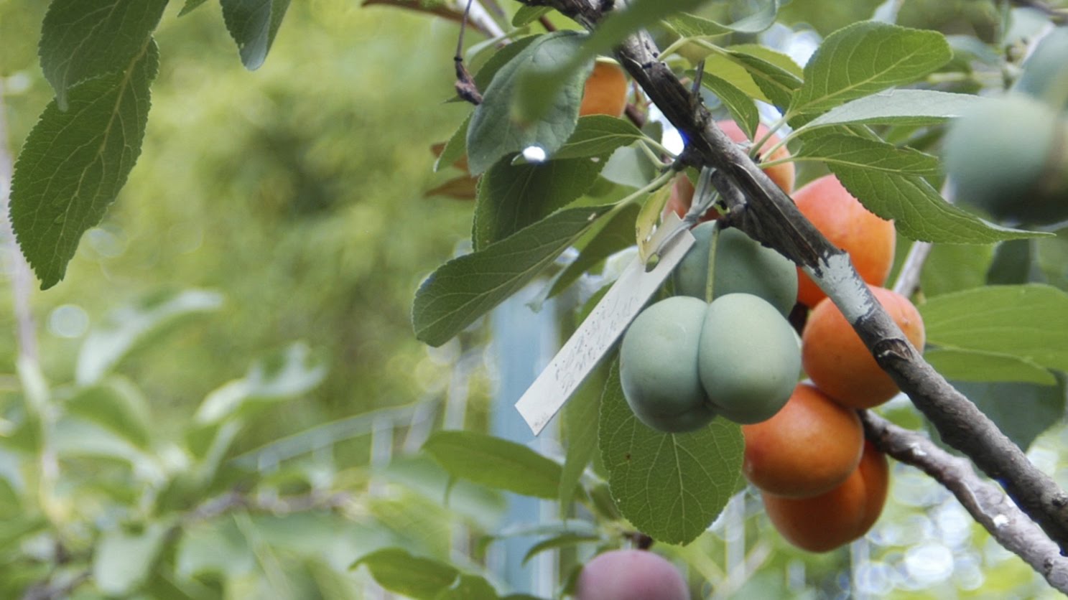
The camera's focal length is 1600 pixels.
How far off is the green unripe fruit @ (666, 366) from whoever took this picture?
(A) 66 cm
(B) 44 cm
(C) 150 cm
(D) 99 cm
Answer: B
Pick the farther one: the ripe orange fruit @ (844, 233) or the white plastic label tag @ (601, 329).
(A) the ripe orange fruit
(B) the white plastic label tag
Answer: A
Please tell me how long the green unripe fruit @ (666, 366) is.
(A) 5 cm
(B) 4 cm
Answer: B
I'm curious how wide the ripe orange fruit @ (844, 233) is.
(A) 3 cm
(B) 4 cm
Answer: B
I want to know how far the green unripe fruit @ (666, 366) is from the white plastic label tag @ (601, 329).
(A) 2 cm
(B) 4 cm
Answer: B
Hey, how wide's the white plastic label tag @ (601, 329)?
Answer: 1 cm.
